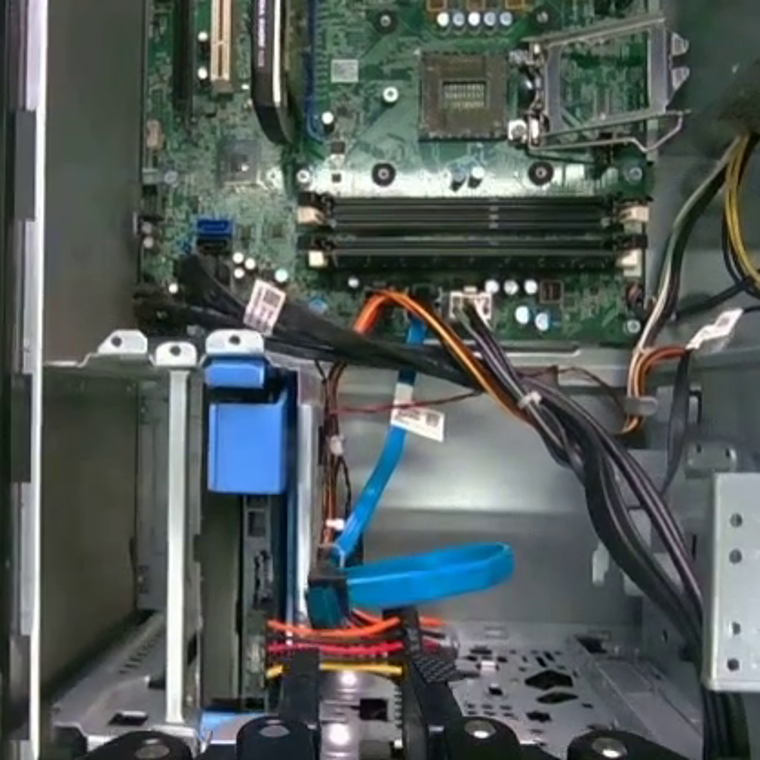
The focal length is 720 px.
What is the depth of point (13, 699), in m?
0.21
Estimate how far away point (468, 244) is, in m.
0.34
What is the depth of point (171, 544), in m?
0.22
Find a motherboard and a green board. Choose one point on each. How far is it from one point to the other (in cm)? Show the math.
Motherboard: pixel (437, 131), depth: about 34.8 cm
Green board: pixel (380, 42), depth: about 35.2 cm
Offset across the image: about 5.3 cm
Depth offset = 35.2 - 34.8 = 0.4 cm
Total distance = sqrt(offset across the image^2 + depth offset^2) = sqrt(5.3^2 + 0.4^2) = 5.3 cm
